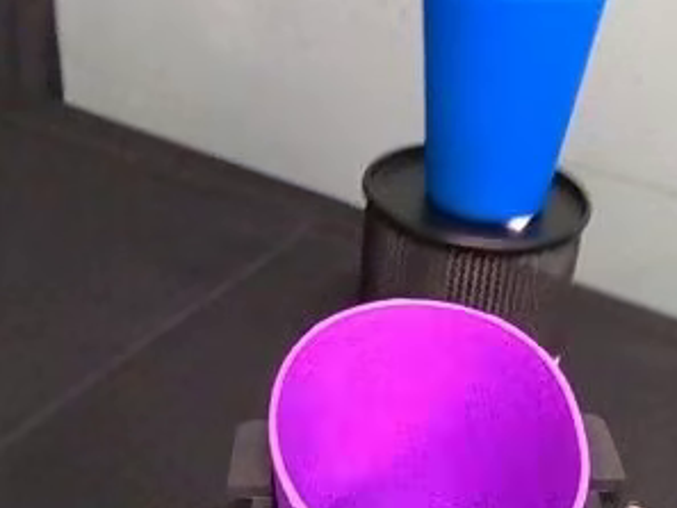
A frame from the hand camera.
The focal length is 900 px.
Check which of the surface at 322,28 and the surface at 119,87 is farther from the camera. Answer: The surface at 119,87.
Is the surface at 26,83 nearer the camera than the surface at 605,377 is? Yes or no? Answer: no
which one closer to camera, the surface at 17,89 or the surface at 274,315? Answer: The surface at 274,315 is nearer.
